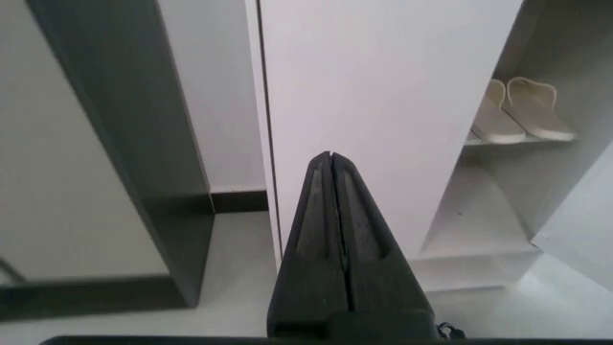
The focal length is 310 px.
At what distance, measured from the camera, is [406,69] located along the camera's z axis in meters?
0.344

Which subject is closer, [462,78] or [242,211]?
[462,78]

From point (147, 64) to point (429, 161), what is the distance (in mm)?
453

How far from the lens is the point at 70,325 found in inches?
26.72

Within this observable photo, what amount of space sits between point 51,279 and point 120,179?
0.322 m

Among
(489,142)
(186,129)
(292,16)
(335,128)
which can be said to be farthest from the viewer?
(186,129)

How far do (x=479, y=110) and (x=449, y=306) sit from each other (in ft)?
1.416

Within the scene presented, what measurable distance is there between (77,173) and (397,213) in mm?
461

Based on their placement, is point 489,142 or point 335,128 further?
point 489,142

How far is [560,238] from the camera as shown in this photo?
0.582 m

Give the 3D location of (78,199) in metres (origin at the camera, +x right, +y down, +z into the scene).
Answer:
(-0.312, 0.027, 0.438)

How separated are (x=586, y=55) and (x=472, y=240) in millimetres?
372

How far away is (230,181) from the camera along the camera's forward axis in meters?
0.839

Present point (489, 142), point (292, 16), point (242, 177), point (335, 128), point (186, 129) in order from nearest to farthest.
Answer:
point (292, 16) → point (335, 128) → point (489, 142) → point (186, 129) → point (242, 177)

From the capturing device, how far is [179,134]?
2.064 feet

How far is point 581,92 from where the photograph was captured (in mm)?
516

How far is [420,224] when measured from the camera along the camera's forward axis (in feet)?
1.784

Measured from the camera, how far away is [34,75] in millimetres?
316

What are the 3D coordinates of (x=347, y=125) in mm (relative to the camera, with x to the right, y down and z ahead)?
(53, -67, 388)

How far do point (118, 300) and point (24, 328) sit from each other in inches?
7.86

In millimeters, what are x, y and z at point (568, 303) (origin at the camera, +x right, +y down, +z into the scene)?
(598, 277, 711)

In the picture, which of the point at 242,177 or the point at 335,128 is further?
the point at 242,177

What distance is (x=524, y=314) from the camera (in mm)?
695
